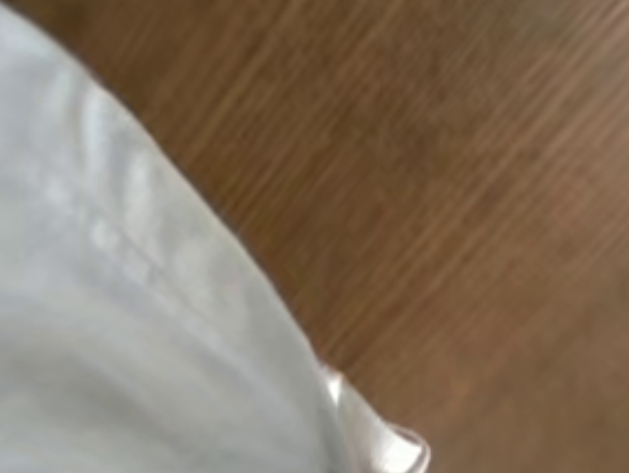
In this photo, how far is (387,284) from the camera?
0.131 m

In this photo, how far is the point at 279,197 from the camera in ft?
0.422

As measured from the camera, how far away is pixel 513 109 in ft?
0.387

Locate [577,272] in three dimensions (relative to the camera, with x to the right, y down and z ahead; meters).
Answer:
(0.048, 0.007, 0.126)

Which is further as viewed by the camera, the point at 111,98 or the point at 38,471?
the point at 38,471

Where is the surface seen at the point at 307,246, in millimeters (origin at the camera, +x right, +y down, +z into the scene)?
(-1, 2, 131)

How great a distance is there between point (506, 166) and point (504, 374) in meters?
0.041

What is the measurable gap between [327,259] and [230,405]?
0.037 m

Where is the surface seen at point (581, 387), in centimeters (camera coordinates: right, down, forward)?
(5.2, 2.9, 13.3)

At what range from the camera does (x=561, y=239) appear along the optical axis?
12.4 cm

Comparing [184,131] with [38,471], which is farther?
[38,471]

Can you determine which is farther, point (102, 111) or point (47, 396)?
point (47, 396)

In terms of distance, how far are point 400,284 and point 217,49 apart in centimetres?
5.2

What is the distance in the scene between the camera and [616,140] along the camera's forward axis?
0.384 ft

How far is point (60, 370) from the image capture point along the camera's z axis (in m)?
0.148

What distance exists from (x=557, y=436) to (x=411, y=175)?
0.199ft

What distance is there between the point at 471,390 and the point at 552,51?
0.211ft

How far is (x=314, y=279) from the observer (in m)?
0.133

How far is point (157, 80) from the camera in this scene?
125 mm

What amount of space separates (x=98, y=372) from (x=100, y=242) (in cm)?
2.9

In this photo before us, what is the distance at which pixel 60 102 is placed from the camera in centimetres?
12.6
